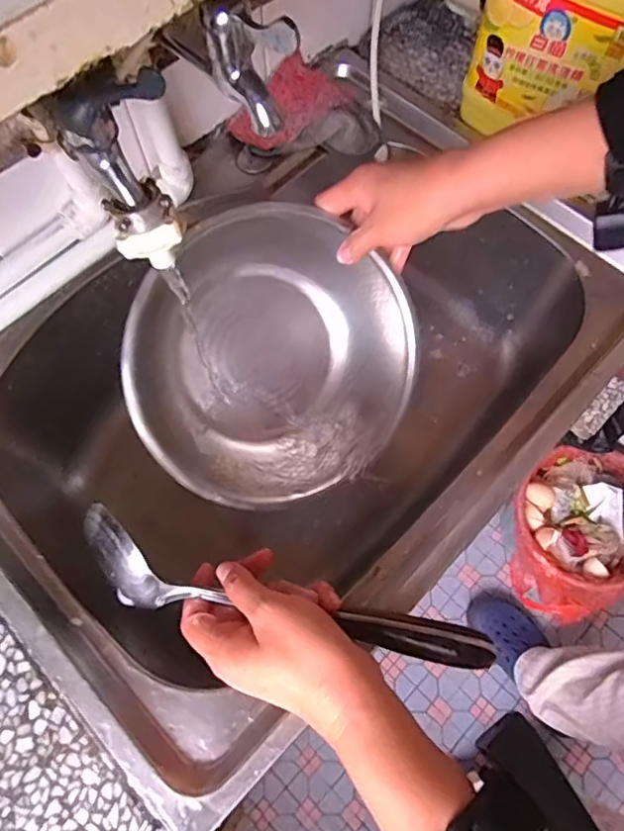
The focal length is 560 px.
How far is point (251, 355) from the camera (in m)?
0.45
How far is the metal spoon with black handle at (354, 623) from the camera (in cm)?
37.2
